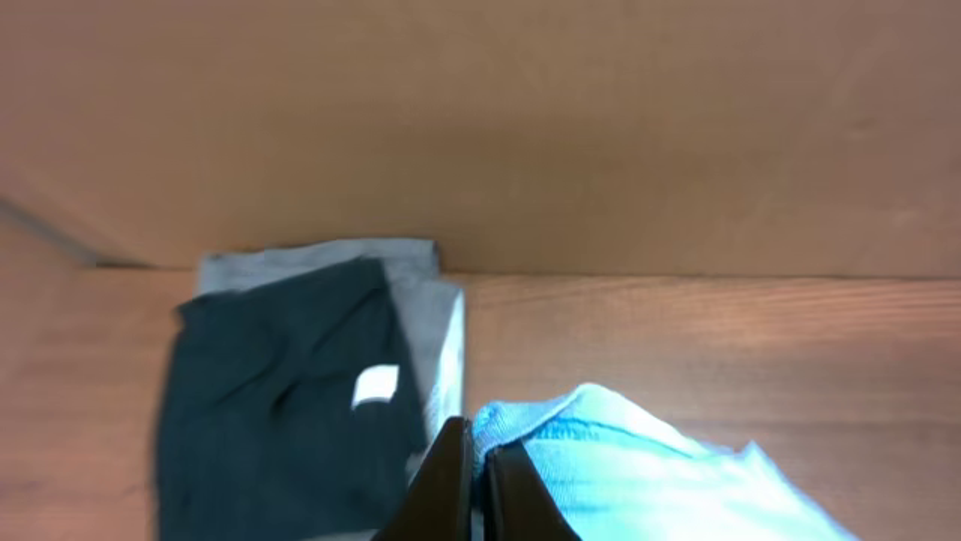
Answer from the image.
(1) Sideways distance, fingertips to the fabric @ <281, 459>? I need it in m. Digits only. Use signs: + is right.
Solution: -0.159
(2) Where does the small white tag @ <376, 388> sit laterally compared with the fingertips? I need it in m. Digits only. Positive means right.
Solution: -0.086
(3) In image space from the wrist cam, does the gripper go up or down toward the fabric @ <281, 459>?
Solution: down
(4) How far must the end effector move forward until its tips are level with the fabric @ <281, 459>? I need it in m. Digits only.
Solution: 0.208
(5) How much more forward travel do the fingers need to be level with the small white tag @ <376, 388>? I need it in m. Digits only.
Solution: 0.244
